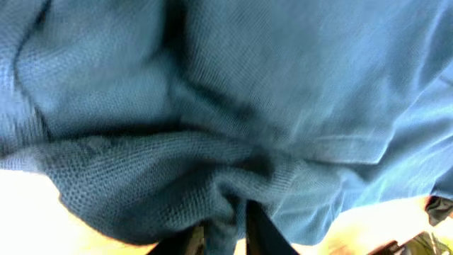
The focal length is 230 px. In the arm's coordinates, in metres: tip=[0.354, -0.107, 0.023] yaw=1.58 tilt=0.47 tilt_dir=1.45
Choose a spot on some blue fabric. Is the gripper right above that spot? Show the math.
Blue fabric: pixel (226, 213)
Where the gripper would land: (224, 209)
Error right in the image: about 0.000 m
Error up in the image: about -0.001 m
Image right, in the arm's axes = (cos(yaw), sin(yaw)) = (cos(1.58), sin(1.58)) = (-0.009, 1.000)
Image up, in the arm's axes = (-sin(yaw), cos(yaw)) = (-1.000, -0.009)
Move = error right * image right + error up * image up = 0.000 * (-0.009, 1.000) + (-0.001) * (-1.000, -0.009) = (0.001, 0.000) m
Target = tip + move = (0.354, -0.107) + (0.001, 0.000) = (0.355, -0.107) m
Length of the move = sqrt(0.001^2 + 0.000^2) = 0.001 m
Lined up (within 0.02 m)? 0.001 < 0.02, so yes
